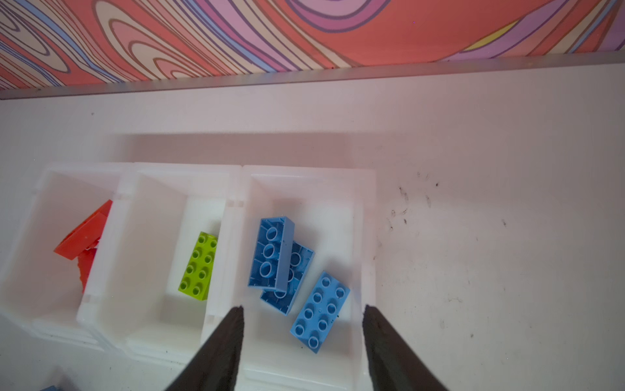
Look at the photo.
With pixel x growing to the right, is the green lego at (196, 279)'s x-coordinate larger or smaller than the gripper's in the camera image?
a) larger b) smaller
Answer: b
From which side of the photo should a sideways-moving cover start so that the green lego at (196, 279) stays visible longer than the blue brick at (315, 319), left or right?
a) left b) right
Answer: b
